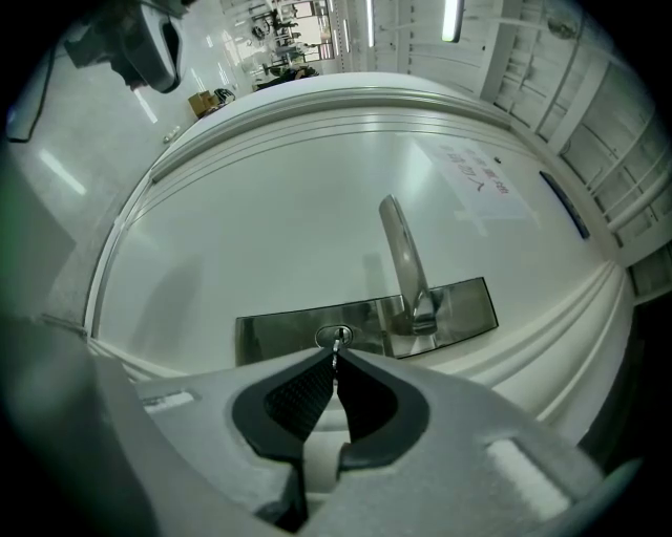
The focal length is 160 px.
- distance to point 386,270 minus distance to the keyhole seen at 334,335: 1.2 inches
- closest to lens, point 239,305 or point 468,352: point 468,352
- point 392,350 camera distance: 5.8 inches
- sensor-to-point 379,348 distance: 5.9 inches
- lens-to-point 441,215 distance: 8.5 inches
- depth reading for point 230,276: 8.3 inches
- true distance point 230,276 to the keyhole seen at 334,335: 6.9 inches
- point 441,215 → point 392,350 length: 8.3 inches
